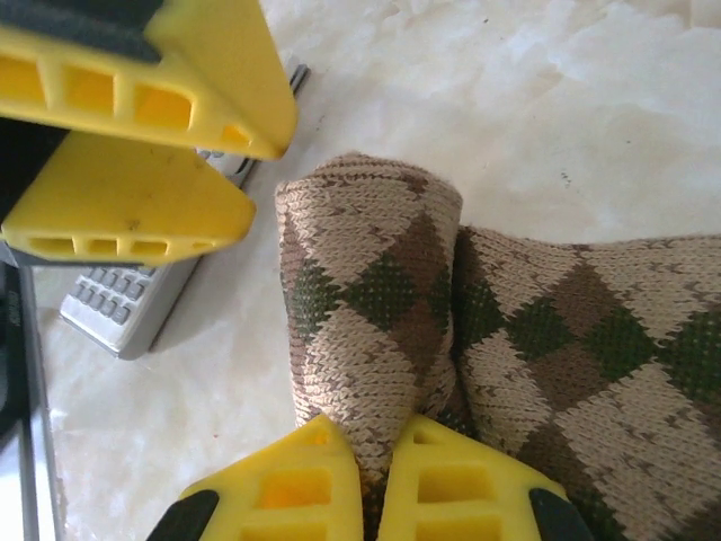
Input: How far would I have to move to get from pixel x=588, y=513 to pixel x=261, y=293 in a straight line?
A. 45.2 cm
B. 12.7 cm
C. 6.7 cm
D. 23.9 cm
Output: B
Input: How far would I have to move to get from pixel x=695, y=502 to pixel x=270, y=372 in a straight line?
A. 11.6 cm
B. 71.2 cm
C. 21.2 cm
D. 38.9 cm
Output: A
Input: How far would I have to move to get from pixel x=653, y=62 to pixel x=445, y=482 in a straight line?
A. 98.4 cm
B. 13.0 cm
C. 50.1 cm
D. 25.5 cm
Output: B
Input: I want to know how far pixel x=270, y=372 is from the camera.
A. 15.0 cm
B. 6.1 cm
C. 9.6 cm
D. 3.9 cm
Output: A
